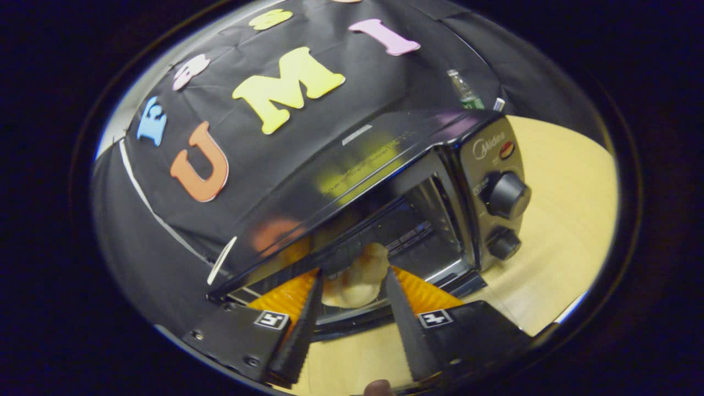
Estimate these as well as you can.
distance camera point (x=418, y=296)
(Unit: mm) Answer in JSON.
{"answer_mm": 85}
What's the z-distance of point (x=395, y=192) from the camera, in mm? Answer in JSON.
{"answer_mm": 97}
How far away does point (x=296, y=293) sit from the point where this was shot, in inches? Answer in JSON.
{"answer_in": 3.7}
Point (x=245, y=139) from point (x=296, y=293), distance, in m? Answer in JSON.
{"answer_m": 0.635}
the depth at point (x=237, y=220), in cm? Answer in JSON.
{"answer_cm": 56.3}
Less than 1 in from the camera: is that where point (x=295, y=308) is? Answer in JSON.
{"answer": false}
